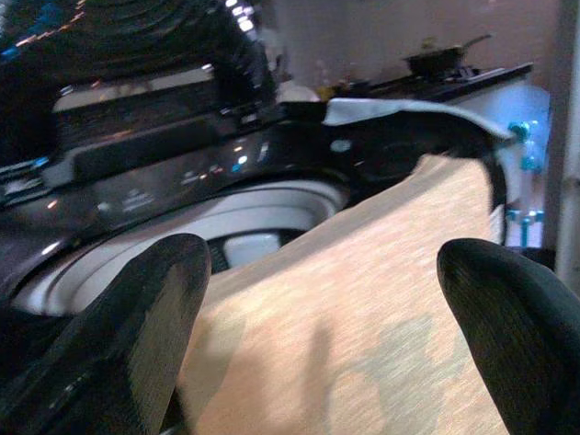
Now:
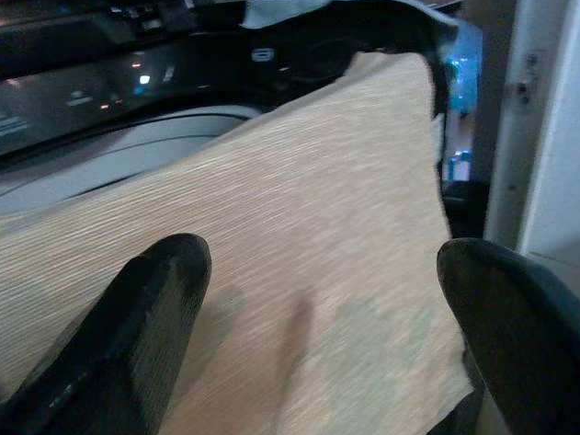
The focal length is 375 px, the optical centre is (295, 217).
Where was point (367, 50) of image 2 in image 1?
[432, 152]
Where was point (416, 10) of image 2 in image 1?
[474, 124]
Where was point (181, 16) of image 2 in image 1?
[272, 110]
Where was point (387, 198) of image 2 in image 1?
hidden
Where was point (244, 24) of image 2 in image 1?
[325, 121]
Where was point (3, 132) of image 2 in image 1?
[135, 206]
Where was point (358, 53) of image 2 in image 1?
[424, 156]
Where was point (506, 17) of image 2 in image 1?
[560, 121]
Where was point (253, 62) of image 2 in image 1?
[332, 152]
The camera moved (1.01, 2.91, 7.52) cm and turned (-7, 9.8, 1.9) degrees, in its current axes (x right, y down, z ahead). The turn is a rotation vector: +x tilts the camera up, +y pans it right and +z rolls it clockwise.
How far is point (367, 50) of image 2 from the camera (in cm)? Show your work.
Match in image 1: (432, 152)
Lens distortion: small
Without the rotation = (432, 152) rotated by (7, -9.8, -1.9) degrees = (363, 104)
Parallax in y = 104 - 50 = 54 px
Pixels from centre = 104 - 217 = -113 px
Depth = (focal length * move down - pixels from centre * move ahead) / parallax = (375 * 2.91 - (-113) * 7.52) / 54 = (1091.25 - (-849.76)) / 54 = 1941.01 / 54 = 35.9 cm
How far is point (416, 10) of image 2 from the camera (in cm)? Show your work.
Match in image 1: (474, 124)
Lens distortion: small
Without the rotation = (474, 124) rotated by (7, -9.8, -1.9) degrees = (402, 76)
Parallax in y = 76 - 10 = 66 px
Pixels from centre = 76 - 217 = -141 px
Depth = (focal length * move down - pixels from centre * move ahead) / parallax = (375 * 2.91 - (-141) * 7.52) / 66 = (1091.25 - (-1060.32)) / 66 = 2151.57 / 66 = 32.6 cm
